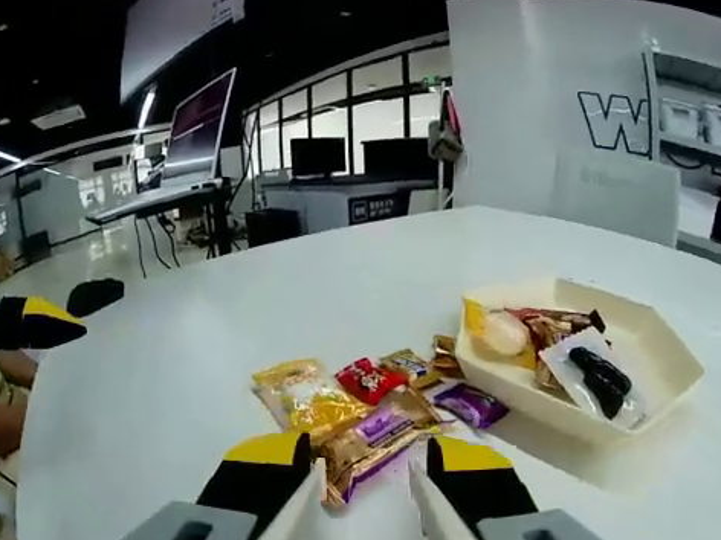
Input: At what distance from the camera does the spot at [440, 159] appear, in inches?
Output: 96.3 in
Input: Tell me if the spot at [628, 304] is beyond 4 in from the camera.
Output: yep
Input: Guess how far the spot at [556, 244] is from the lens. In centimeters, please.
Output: 56.3 cm
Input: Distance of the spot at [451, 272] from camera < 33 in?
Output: yep
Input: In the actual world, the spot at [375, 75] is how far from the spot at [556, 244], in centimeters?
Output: 394.2 cm
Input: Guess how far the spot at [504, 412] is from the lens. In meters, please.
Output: 0.164 m
